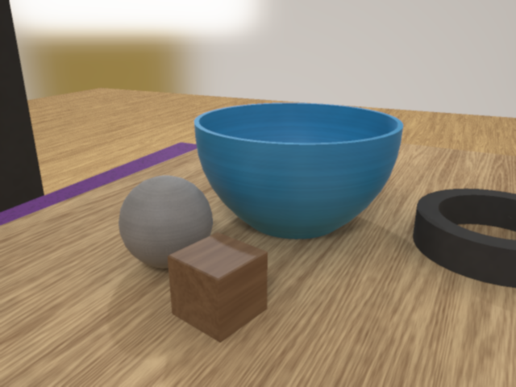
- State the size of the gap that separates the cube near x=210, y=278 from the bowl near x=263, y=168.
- 1.6 inches
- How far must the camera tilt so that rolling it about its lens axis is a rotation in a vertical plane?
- 21°
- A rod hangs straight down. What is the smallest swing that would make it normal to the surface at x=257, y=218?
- 52°
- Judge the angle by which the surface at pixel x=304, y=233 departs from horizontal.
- 44°
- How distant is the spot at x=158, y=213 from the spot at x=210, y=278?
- 2.4 inches
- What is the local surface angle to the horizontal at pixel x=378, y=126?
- 87°
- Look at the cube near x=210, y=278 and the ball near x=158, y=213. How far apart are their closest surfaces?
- 0.6 inches
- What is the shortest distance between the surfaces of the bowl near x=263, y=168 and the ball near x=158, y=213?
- 0.6 inches
